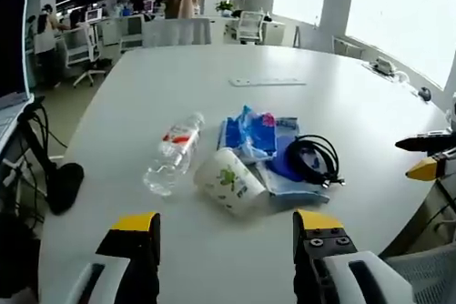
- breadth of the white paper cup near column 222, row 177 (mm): 83
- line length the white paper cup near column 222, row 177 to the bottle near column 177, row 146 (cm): 8.5
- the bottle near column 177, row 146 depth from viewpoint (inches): 10.8
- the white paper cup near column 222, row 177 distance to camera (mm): 236
